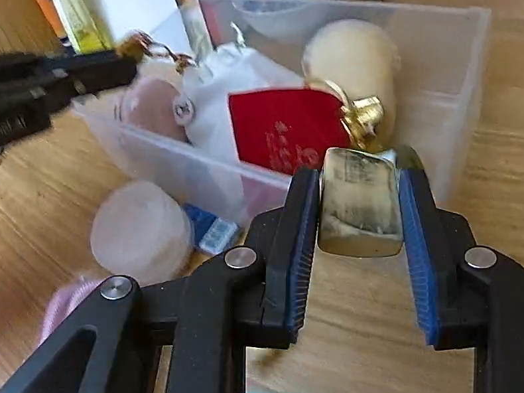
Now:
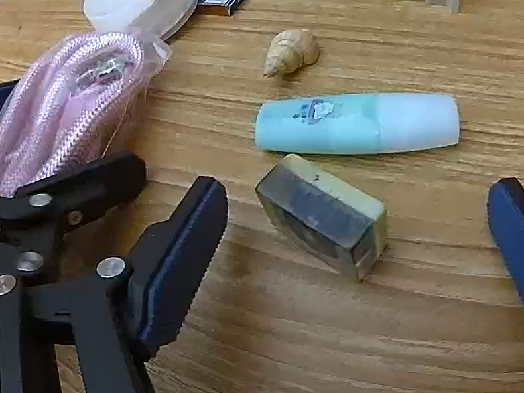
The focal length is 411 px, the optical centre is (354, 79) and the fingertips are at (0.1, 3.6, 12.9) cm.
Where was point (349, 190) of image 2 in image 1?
out of view
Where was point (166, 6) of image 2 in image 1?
[162, 262]
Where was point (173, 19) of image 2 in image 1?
[169, 268]
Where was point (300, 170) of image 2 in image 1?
out of view
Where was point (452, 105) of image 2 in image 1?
out of view
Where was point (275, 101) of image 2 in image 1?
[255, 390]
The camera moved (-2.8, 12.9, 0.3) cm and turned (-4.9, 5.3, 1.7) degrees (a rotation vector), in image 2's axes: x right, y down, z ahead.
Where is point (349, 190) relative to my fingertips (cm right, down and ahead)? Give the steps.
Match in image 1: out of view, so can't triangulate
Depth by eye ≈ 10.5 cm
Right of the camera = (x − centre x) × depth / focal length = (349 − 354) × 10.5 / 411 = -0.1 cm
Down from the camera = (y − centre y) × depth / focal length = (190 − 79) × 10.5 / 411 = 2.8 cm
Offset = (right, down, depth) − fingertips = (-0.1, 2.8, 10.5) − (0.1, 3.6, 12.9) = (-0.2, -0.8, -2.4) cm
Is that point where the fingertips would close? maybe
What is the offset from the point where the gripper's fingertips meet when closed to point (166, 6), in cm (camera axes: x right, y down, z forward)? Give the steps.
Match in image 1: (162, 262)
Lens distortion: too large to triangulate
Depth by eye ≈ 19.5 cm
Right of the camera ≈ -9.8 cm
Down from the camera ≈ -3.8 cm
Offset = (right, down, depth) − fingertips = (-9.8, -3.8, 19.5) − (0.1, 3.6, 12.9) = (-9.9, -7.4, 6.6) cm
Is that point where the fingertips would close? no
